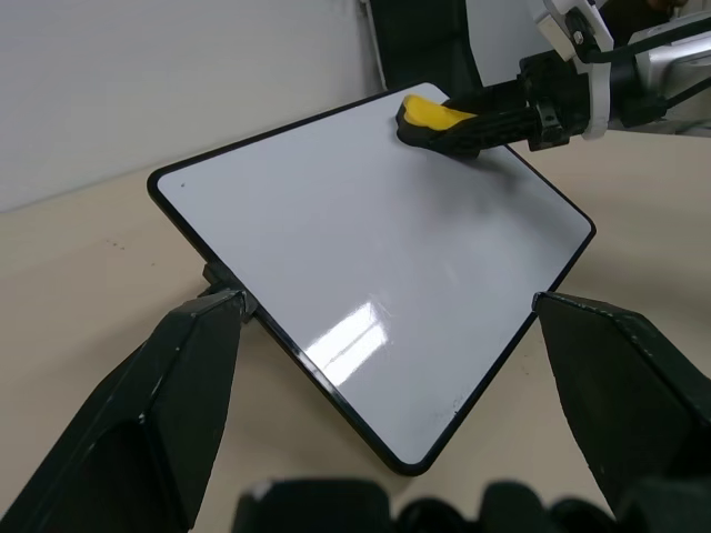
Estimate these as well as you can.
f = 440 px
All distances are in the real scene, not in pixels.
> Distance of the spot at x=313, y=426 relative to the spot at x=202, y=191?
128 millimeters
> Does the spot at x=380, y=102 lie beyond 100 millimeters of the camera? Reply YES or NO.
YES
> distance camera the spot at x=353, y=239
229 millimeters
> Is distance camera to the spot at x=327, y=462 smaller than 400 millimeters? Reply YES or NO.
YES
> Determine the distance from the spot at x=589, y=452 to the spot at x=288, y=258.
152 millimeters
